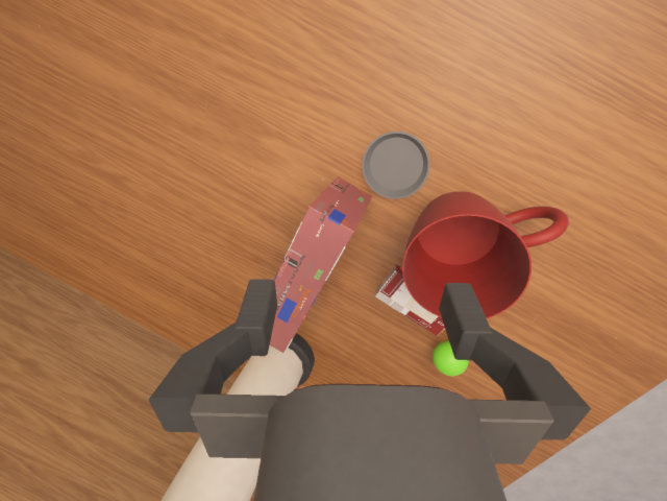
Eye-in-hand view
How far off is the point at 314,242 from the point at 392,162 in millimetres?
approximately 116 mm

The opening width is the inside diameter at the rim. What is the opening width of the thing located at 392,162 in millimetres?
approximately 59 mm

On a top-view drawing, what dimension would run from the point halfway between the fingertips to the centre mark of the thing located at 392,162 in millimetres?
approximately 8 mm

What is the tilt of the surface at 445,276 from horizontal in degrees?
approximately 82°

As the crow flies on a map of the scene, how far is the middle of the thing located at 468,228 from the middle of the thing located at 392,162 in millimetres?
approximately 88 mm

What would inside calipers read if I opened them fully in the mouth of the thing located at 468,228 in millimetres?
approximately 91 mm

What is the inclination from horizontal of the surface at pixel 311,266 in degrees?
approximately 0°

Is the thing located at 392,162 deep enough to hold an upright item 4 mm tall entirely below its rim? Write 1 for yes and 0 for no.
1

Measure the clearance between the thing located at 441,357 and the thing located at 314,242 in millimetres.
approximately 146 mm

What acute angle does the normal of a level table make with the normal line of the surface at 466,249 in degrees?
approximately 0°

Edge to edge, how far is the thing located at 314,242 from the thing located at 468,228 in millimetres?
approximately 43 mm

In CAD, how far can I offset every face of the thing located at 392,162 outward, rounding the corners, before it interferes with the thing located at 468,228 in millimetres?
approximately 17 mm

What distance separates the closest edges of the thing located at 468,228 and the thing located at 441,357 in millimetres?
approximately 85 mm

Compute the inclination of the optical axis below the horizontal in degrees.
approximately 61°

